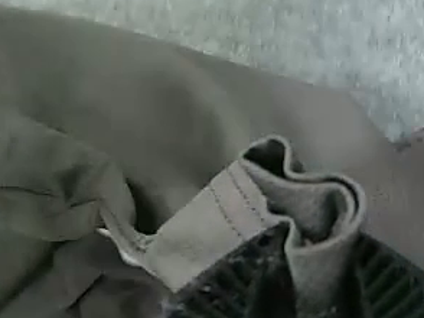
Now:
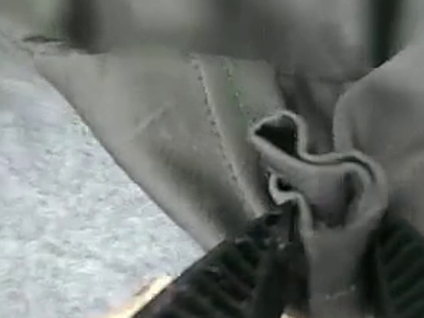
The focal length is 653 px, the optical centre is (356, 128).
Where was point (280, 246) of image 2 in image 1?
on the gripper
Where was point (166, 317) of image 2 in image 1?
on the gripper
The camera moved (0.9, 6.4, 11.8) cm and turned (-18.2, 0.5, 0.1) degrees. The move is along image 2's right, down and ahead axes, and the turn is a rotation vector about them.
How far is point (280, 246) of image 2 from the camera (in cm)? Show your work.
In image 1: it moves with the camera, so can't triangulate
Estimated depth ≈ 11.9 cm
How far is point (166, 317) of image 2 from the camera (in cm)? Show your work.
In image 1: it moves with the camera, so can't triangulate
Estimated depth ≈ 9.7 cm
